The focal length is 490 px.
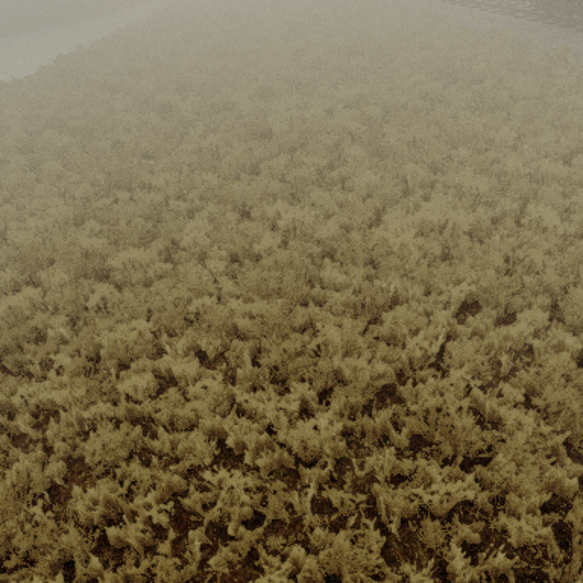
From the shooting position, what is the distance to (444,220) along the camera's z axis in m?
9.09

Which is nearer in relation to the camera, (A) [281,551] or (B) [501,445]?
(A) [281,551]

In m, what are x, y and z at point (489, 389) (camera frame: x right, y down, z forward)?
(2.45, 1.25, 6.18)

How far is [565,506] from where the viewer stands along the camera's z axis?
16.4 ft

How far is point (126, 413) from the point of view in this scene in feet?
20.3

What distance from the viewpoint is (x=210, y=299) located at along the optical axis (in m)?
7.69

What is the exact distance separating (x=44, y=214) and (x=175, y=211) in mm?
3293

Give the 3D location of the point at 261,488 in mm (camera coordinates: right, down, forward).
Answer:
(-347, 2261, 5357)

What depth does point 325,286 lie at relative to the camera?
8.23m

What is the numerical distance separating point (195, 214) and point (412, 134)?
5.79 m

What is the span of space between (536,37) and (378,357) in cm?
1812

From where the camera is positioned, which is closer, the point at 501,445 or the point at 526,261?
the point at 501,445

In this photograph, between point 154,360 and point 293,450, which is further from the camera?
point 154,360

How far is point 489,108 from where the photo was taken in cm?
1440

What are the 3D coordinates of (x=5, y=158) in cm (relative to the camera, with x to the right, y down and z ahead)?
(-928, -425, 1552)

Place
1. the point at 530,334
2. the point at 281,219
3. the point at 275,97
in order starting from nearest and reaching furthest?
the point at 530,334
the point at 281,219
the point at 275,97

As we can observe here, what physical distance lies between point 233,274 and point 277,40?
20626 mm

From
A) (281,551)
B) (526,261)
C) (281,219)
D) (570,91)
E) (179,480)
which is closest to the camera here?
(281,551)

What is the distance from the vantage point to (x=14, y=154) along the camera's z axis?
1458cm

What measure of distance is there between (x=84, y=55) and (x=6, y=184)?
20.7 meters

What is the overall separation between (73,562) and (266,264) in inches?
212

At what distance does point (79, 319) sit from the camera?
316 inches
